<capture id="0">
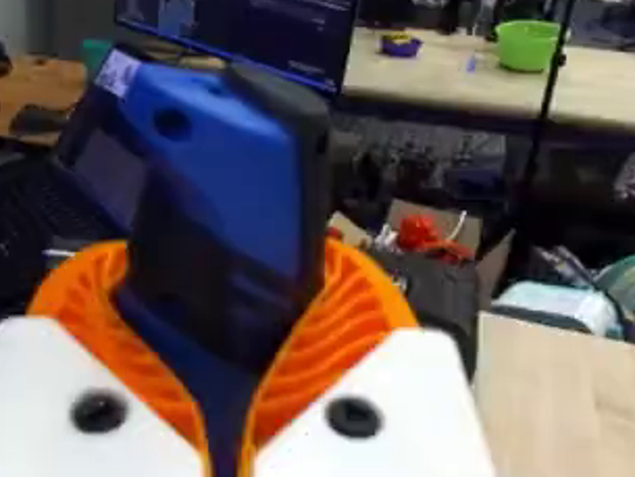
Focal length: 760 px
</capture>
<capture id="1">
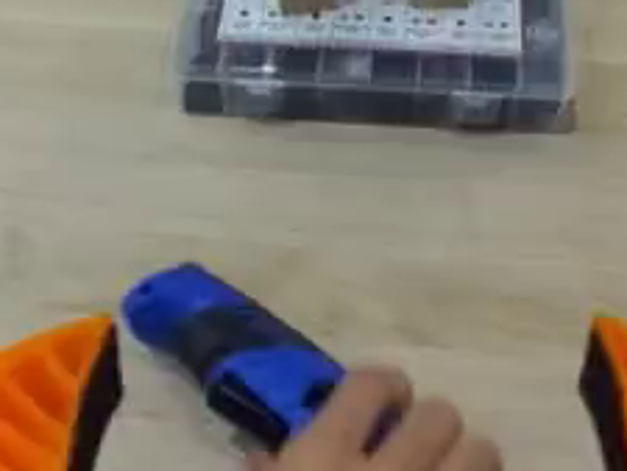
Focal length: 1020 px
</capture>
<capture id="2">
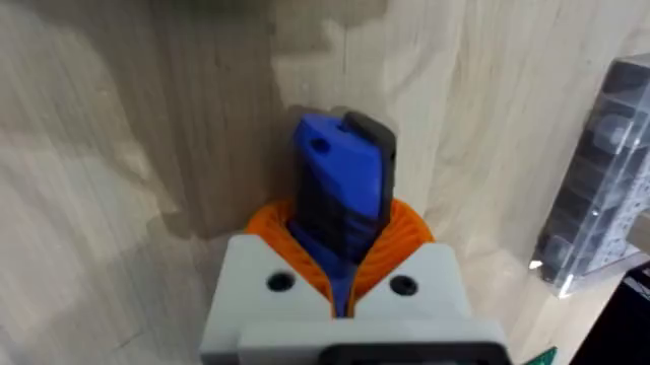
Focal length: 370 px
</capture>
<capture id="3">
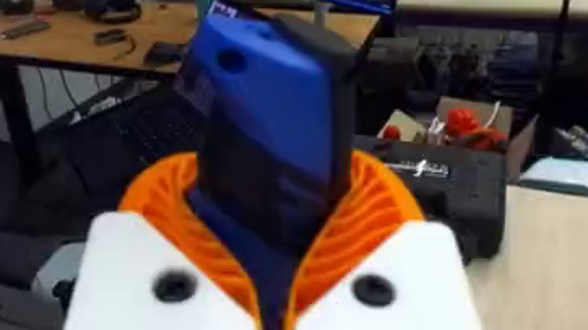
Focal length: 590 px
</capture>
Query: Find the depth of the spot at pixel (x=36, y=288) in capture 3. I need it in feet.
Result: 1.4ft
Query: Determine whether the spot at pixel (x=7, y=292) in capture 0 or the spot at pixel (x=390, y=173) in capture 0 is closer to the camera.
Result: the spot at pixel (x=7, y=292) in capture 0
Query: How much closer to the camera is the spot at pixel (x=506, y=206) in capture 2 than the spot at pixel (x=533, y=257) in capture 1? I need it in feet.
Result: 0.6ft
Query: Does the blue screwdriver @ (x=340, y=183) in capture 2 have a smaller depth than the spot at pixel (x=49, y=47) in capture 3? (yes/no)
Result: yes
